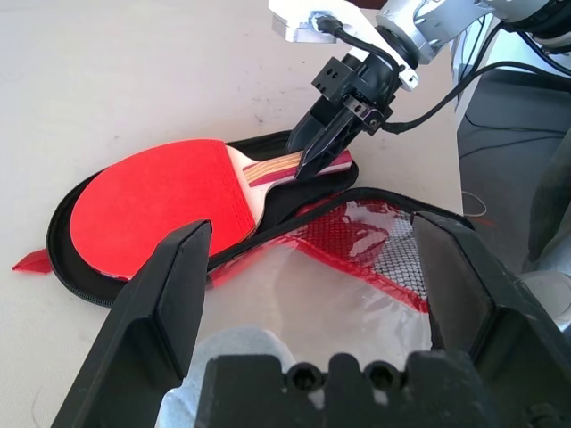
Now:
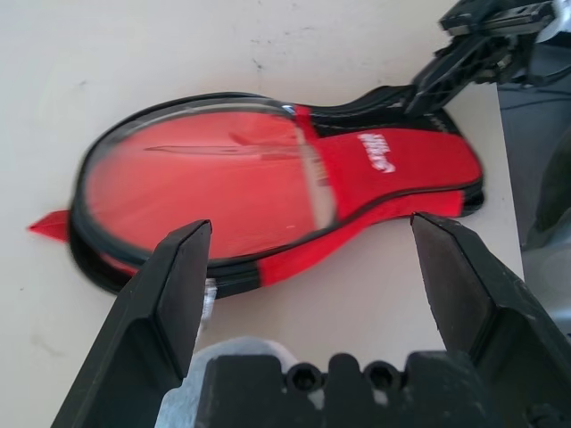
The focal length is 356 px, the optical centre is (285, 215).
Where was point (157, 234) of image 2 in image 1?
hidden
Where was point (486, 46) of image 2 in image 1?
moved
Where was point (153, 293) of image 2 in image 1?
on the gripper
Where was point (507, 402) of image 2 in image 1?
on the gripper
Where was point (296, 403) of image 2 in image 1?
on the gripper
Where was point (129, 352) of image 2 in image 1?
on the gripper
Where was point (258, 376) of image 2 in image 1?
on the gripper
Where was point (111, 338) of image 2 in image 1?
on the gripper
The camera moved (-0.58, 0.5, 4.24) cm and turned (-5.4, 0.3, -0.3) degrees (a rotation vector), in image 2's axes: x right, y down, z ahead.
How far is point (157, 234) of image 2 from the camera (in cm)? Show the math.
Match in image 1: hidden, so can't triangulate
Depth ~ 22.1 cm
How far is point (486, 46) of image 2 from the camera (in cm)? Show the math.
Match in image 1: it moved, so can't triangulate
Depth ~ 25.3 cm
